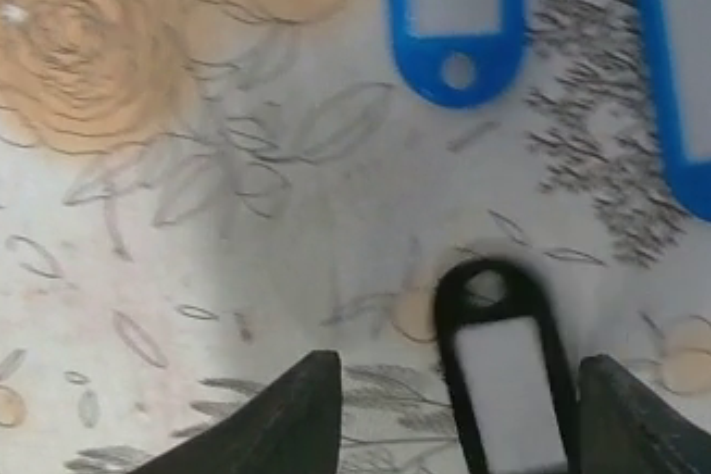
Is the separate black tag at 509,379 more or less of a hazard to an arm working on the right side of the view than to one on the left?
More.
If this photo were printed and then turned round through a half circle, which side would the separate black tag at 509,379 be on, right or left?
Left.
